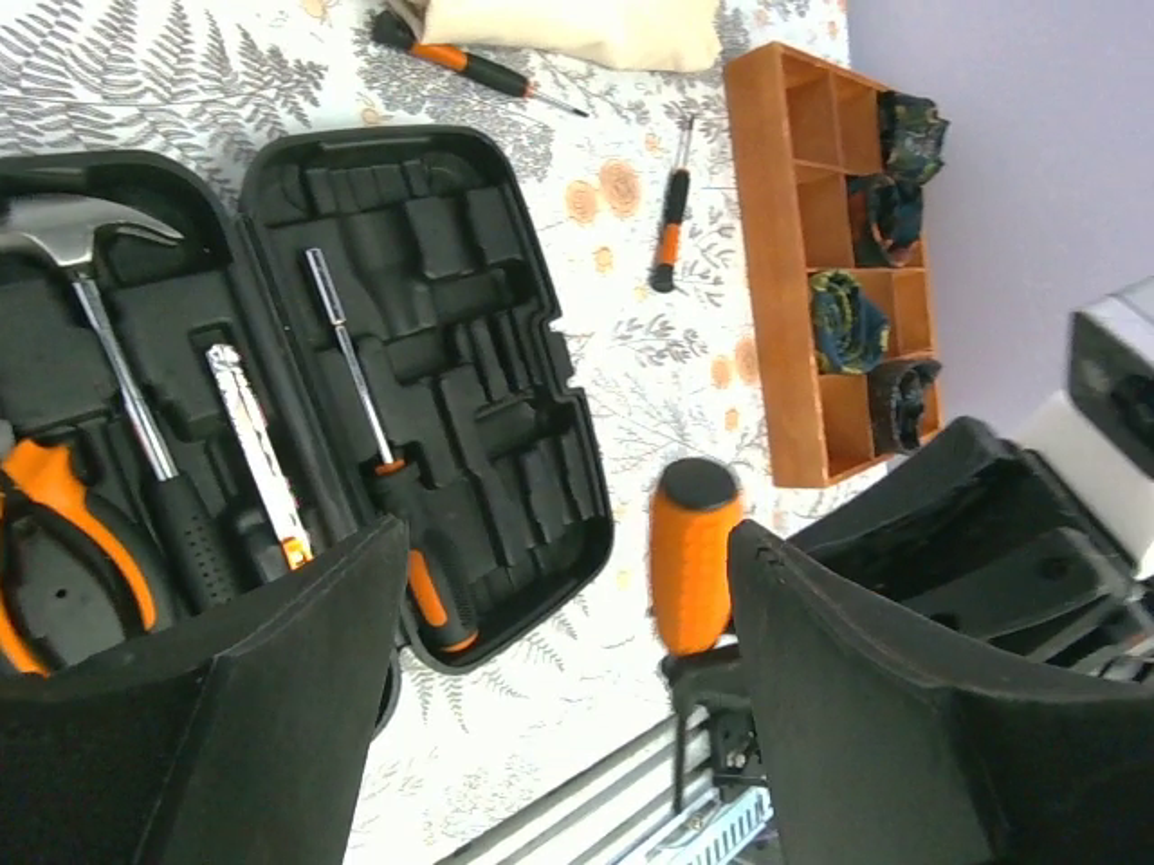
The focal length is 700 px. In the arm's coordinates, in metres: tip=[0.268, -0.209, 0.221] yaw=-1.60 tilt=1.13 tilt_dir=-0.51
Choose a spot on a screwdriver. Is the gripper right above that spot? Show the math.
Screwdriver: pixel (442, 602)
Going straight down, the gripper lands at: (243, 504)
Error right in the picture ≈ 0.085 m
Error up in the picture ≈ -0.049 m
Picture right, in the arm's axes = (cos(yaw), sin(yaw)) = (cos(-1.60), sin(-1.60)) = (-0.029, -1.000)
Picture up, in the arm's axes = (-sin(yaw), cos(yaw)) = (1.000, -0.029)
Move = error right × picture right + error up × picture up = 0.085 × (-0.029, -1.000) + (-0.049) × (1.000, -0.029) = (-0.051, -0.084) m
Goal = tip + move = (0.268, -0.209) + (-0.051, -0.084) = (0.217, -0.293) m
Distance to move = √((-0.051)² + (-0.084)²) = 0.098 m
Lined up (within 0.02 m)? 0.098 ≥ 0.02, so no
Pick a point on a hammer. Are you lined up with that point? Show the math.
Hammer: pixel (58, 229)
Going straight down, the gripper lands at: (243, 504)
Error right in the picture ≈ -0.067 m
Error up in the picture ≈ 0.096 m
Picture right, in the arm's axes = (cos(yaw), sin(yaw)) = (cos(-1.60), sin(-1.60)) = (-0.029, -1.000)
Picture up, in the arm's axes = (-sin(yaw), cos(yaw)) = (1.000, -0.029)
Move = error right × picture right + error up × picture up = -0.067 × (-0.029, -1.000) + 0.096 × (1.000, -0.029) = (0.098, 0.064) m
Goal = tip + move = (0.268, -0.209) + (0.098, 0.064) = (0.366, -0.145) m
Distance to move = √(0.098² + 0.064²) = 0.117 m
Lined up (within 0.02 m)? 0.117 ≥ 0.02, so no
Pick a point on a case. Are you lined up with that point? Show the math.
Case: pixel (415, 211)
Going straight down, the gripper lands at: (243, 504)
Error right in the picture ≈ 0.071 m
Error up in the picture ≈ 0.138 m
Picture right, in the arm's axes = (cos(yaw), sin(yaw)) = (cos(-1.60), sin(-1.60)) = (-0.029, -1.000)
Picture up, in the arm's axes = (-sin(yaw), cos(yaw)) = (1.000, -0.029)
Move = error right × picture right + error up × picture up = 0.071 × (-0.029, -1.000) + 0.138 × (1.000, -0.029) = (0.136, -0.075) m
Goal = tip + move = (0.268, -0.209) + (0.136, -0.075) = (0.404, -0.284) m
Distance to move = √(0.136² + (-0.075)²) = 0.155 m
Lined up (within 0.02 m)? 0.155 ≥ 0.02, so no
